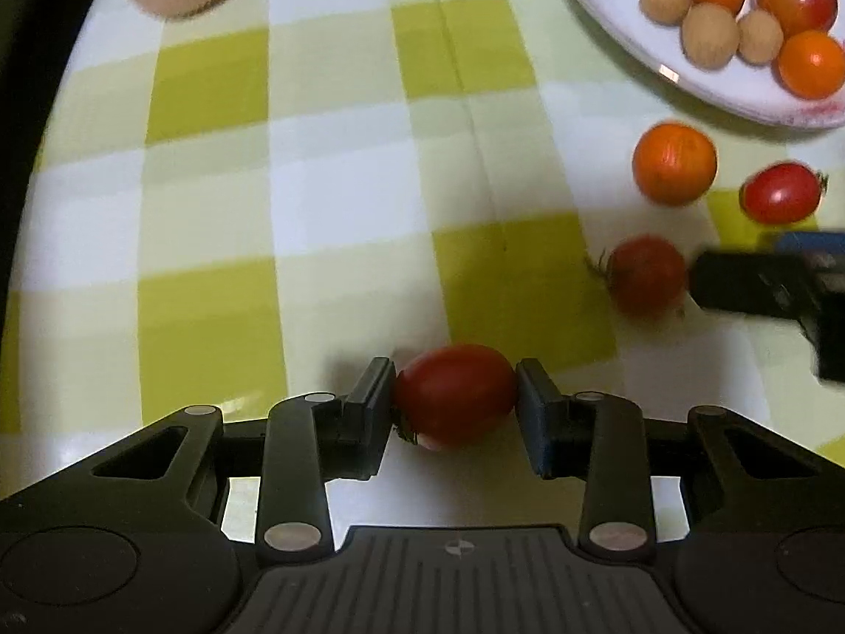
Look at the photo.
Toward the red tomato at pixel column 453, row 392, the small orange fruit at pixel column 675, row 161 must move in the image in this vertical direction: down.
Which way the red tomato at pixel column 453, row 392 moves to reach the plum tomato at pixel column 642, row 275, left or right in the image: right.
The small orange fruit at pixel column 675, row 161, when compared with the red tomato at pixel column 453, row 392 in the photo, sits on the right.
